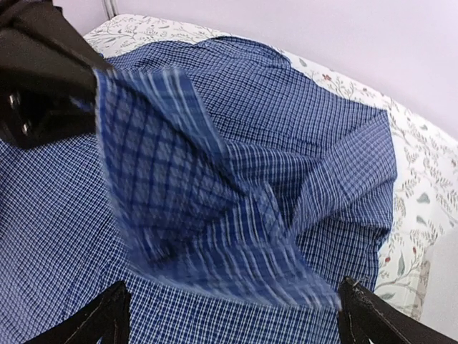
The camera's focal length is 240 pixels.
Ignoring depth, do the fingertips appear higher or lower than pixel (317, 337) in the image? In the image, the fingertips appear higher than pixel (317, 337).
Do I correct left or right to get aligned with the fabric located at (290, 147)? right
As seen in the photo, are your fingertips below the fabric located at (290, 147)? Yes.
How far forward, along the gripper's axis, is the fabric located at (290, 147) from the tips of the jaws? That'd be 0.238 m.
